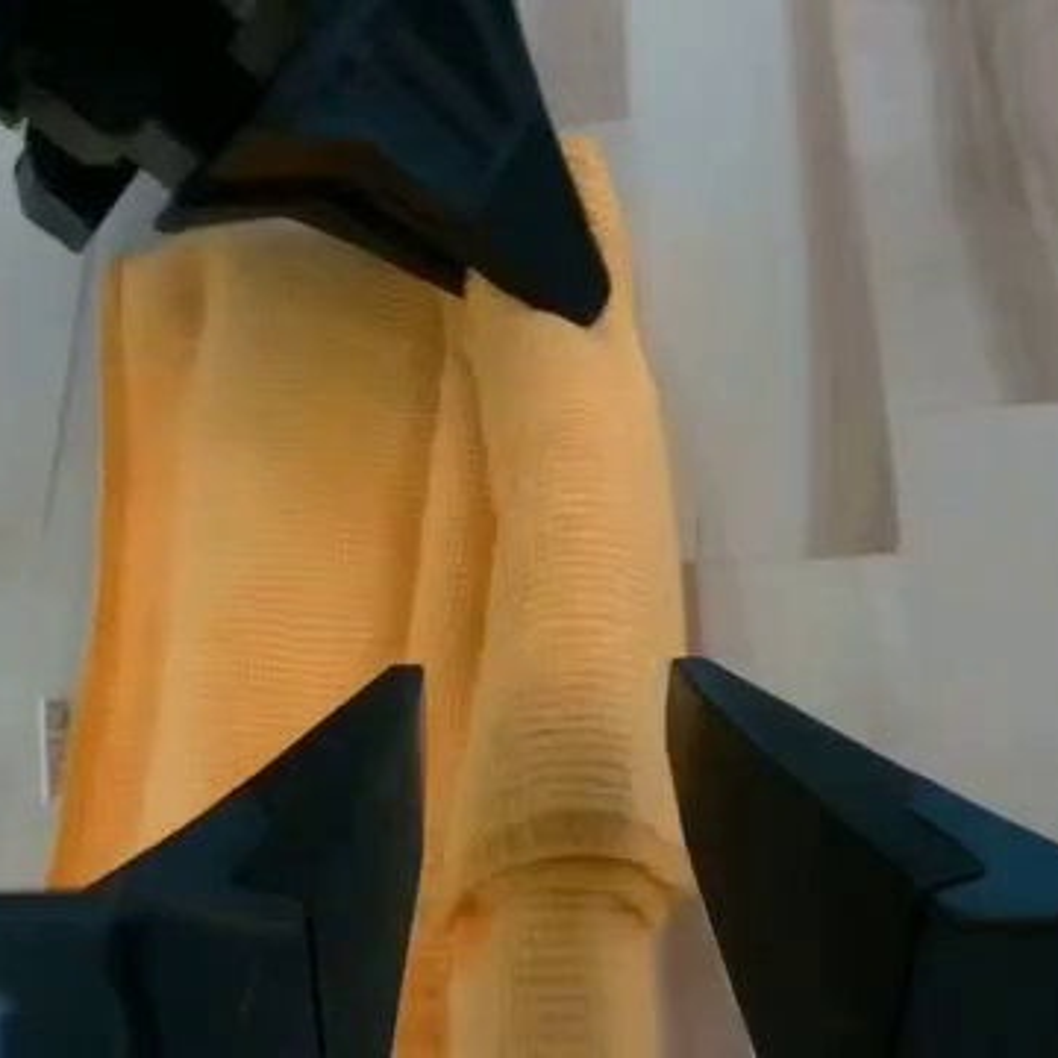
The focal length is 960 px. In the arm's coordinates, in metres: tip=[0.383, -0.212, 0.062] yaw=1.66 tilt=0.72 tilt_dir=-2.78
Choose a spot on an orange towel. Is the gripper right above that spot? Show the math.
Orange towel: pixel (389, 495)
Going straight down, the gripper lands at: (594, 764)
Error right in the picture: about -0.037 m
Error up in the picture: about 0.053 m
Picture right, in the arm's axes = (cos(yaw), sin(yaw)) = (cos(1.66), sin(1.66)) = (-0.089, 0.996)
Picture up, in the arm's axes = (-sin(yaw), cos(yaw)) = (-0.996, -0.089)
Move = error right * picture right + error up * picture up = -0.037 * (-0.089, 0.996) + 0.053 * (-0.996, -0.089) = (-0.049, -0.042) m
Goal = tip + move = (0.383, -0.212) + (-0.049, -0.042) = (0.334, -0.254) m
Length of the move = sqrt((-0.049)^2 + (-0.042)^2) = 0.065 m
Lined up (within 0.02 m)? 0.065 >= 0.02, so no
